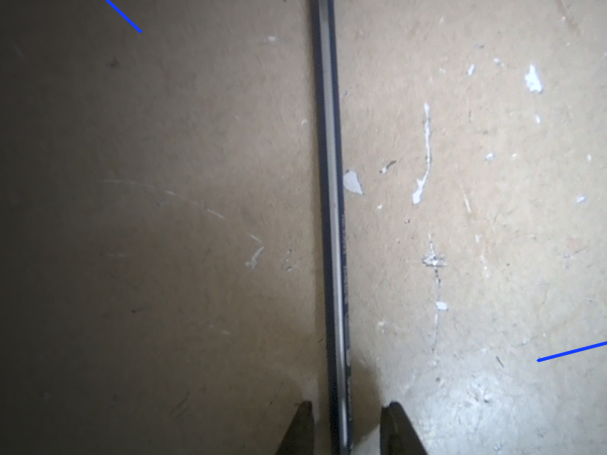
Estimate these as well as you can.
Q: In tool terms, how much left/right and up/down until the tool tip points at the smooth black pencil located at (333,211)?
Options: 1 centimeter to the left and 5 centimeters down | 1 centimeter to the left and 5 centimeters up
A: 1 centimeter to the left and 5 centimeters up
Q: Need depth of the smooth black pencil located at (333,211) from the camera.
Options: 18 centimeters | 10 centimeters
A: 10 centimeters
